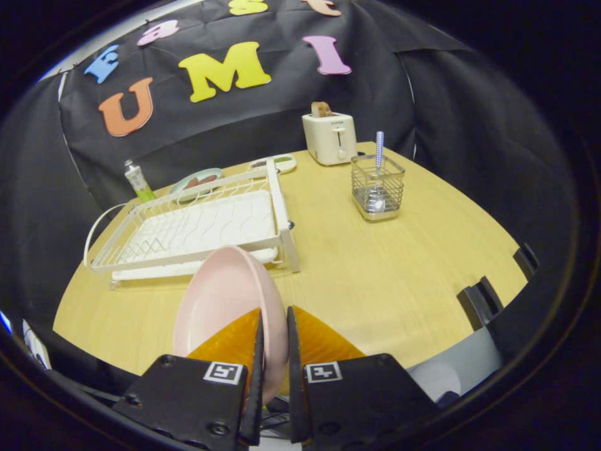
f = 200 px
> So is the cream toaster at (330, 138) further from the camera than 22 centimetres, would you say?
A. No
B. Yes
B
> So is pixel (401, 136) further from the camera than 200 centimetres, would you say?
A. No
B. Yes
A
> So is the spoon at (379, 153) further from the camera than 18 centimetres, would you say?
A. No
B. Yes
B
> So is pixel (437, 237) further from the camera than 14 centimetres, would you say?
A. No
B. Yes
B
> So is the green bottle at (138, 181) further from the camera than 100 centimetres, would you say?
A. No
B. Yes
A
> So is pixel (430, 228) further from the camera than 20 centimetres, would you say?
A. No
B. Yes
B
